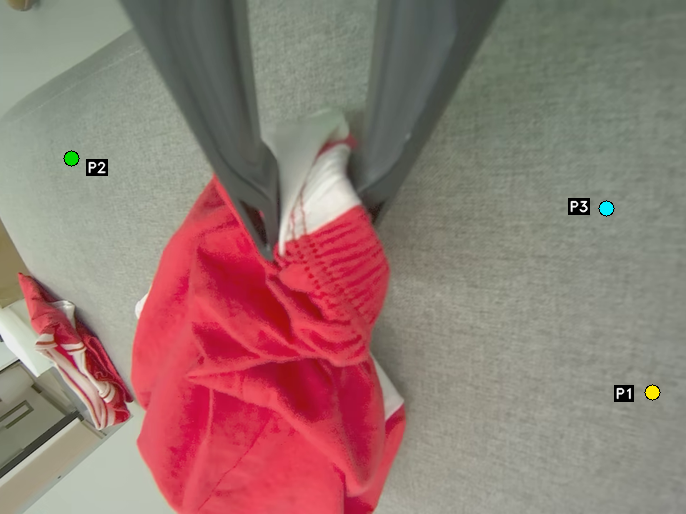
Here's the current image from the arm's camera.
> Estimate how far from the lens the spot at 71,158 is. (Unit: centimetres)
~25.6 centimetres
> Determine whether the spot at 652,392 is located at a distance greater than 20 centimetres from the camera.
nope
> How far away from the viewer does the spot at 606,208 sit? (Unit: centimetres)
~10.2 centimetres
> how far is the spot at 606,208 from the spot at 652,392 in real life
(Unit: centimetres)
~6.2 centimetres
